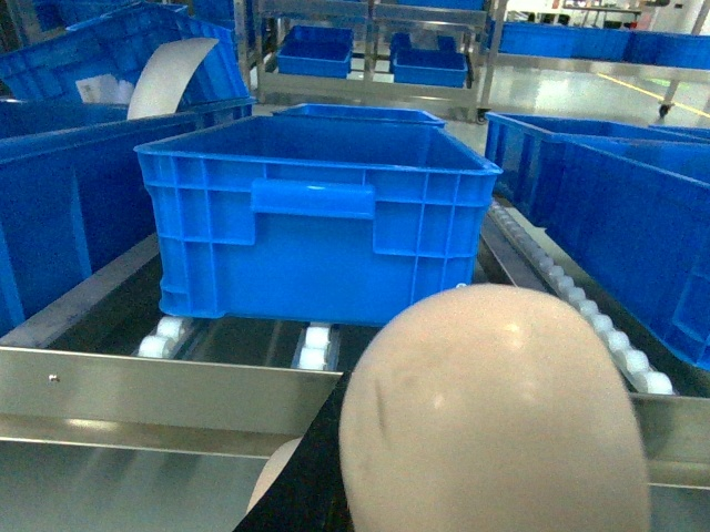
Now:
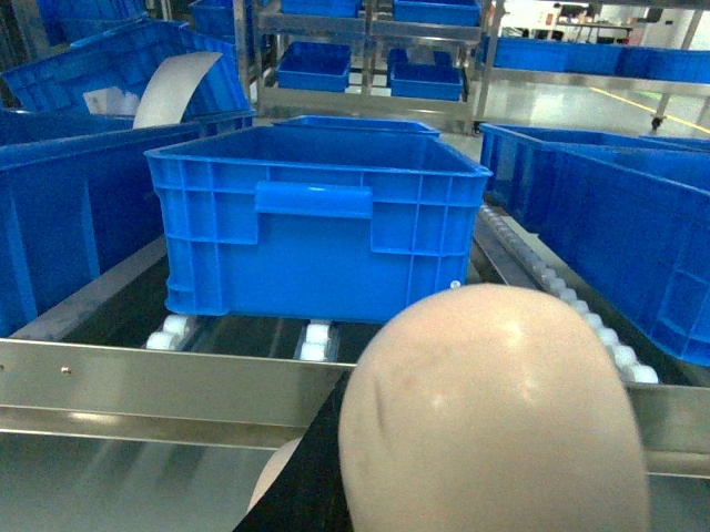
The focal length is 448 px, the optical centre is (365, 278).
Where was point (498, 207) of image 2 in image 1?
[503, 199]
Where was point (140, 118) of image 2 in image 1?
[134, 107]
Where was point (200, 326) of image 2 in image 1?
[195, 328]
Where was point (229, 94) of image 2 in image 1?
[227, 82]
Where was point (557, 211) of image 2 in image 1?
[565, 205]
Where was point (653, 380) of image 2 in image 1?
[668, 389]
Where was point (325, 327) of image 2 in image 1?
[325, 330]
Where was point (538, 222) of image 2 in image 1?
[545, 216]
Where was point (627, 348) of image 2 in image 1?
[639, 353]
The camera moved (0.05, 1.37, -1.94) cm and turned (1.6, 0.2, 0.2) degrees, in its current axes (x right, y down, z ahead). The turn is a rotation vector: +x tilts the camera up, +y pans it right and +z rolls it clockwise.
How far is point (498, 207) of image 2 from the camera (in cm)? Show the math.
In image 1: (503, 199)
Lens distortion: small
Without the rotation = (503, 199) rotated by (-1.6, -0.2, -0.2) degrees = (500, 211)
Shift in y = 211 - 207 = 4 px, too small to triangulate
Depth by eye ≈ 114.1 cm
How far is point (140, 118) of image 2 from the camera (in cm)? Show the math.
In image 1: (134, 107)
Lens distortion: small
Without the rotation = (134, 107) rotated by (-1.6, -0.2, -0.2) degrees = (134, 122)
Shift in x = 134 - 140 = -6 px, too small to triangulate
Depth by eye ≈ 72.0 cm
